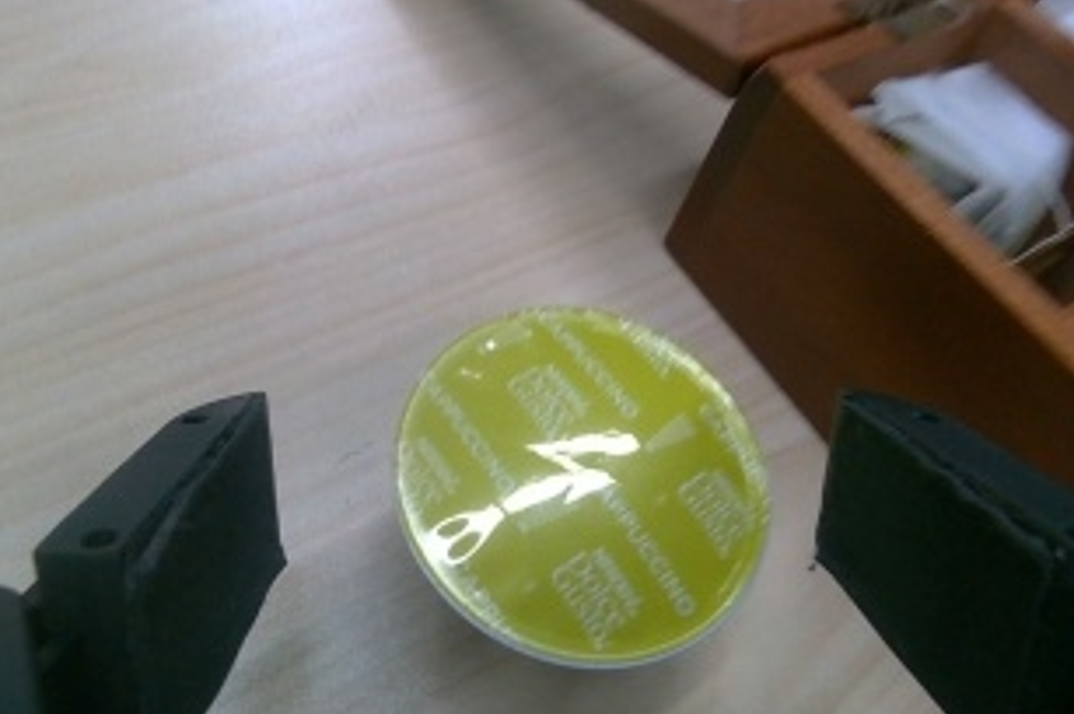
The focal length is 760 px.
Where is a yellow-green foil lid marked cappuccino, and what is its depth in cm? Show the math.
Pixel: (585, 495)
Edge pixels: (410, 402), (751, 573)
Size in the image = √((751 - 410)² + (573 - 402)²) = 381 px
Real size ≈ 5.2 cm
Depth = focal length · real size / size in the image = 760 · 5.2 / 381 = 10.4 cm
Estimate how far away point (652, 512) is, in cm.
10.3
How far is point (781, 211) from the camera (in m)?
0.14
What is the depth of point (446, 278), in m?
0.16
